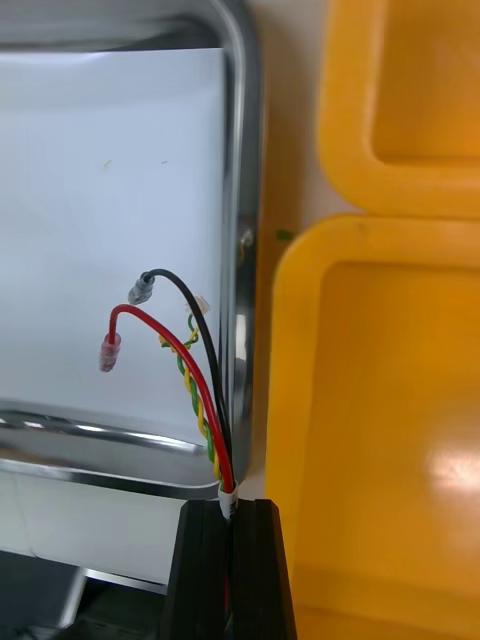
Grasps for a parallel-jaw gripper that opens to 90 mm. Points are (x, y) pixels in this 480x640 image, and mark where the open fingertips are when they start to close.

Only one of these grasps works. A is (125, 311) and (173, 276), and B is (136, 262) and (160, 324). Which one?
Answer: B

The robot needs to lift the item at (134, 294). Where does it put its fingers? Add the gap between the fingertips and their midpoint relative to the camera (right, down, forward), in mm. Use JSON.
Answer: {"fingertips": [[112, 282], [166, 330]], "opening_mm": 40, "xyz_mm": [-51, -7, 220]}

